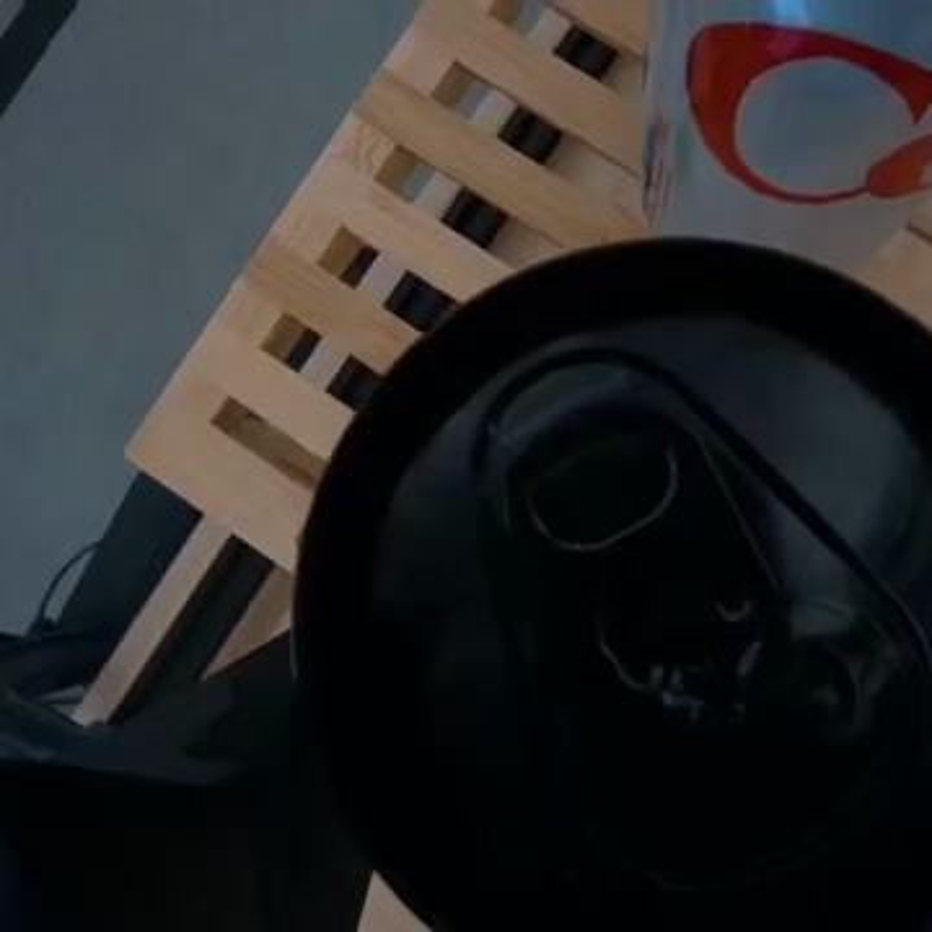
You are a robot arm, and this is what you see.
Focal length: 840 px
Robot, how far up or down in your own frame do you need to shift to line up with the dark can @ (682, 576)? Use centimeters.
up by 2.6
